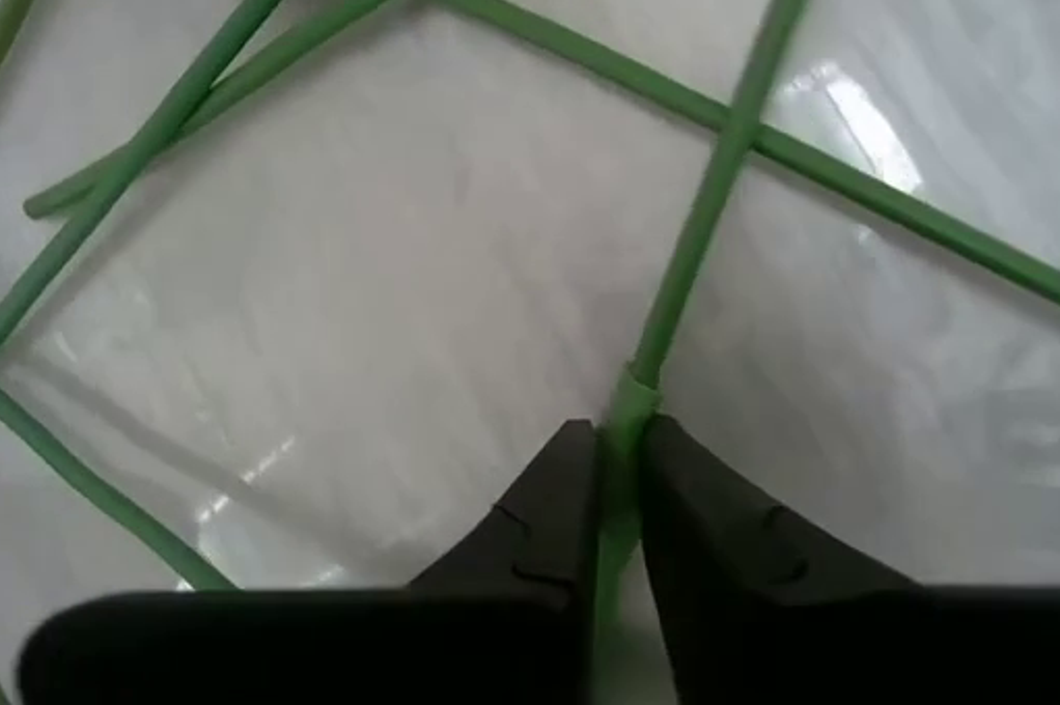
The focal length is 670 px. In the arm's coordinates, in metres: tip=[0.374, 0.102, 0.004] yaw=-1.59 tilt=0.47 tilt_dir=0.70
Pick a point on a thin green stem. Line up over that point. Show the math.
Thin green stem: pixel (648, 376)
Where the gripper would land: (628, 442)
Error right in the picture ≈ 0.005 m
Error up in the picture ≈ 0.012 m
Picture right, in the arm's axes = (cos(yaw), sin(yaw)) = (cos(-1.59), sin(-1.59)) = (-0.019, -1.000)
Picture up, in the arm's axes = (-sin(yaw), cos(yaw)) = (1.000, -0.019)
Move = error right · picture right + error up · picture up = 0.005 · (-0.019, -1.000) + 0.012 · (1.000, -0.019) = (0.012, -0.005) m
Goal = tip + move = (0.374, 0.102) + (0.012, -0.005) = (0.386, 0.097) m
Distance to move = √(0.012² + (-0.005)²) = 0.013 m
Lined up to begin with (within 0.02 m)? 0.013 < 0.02, so yes
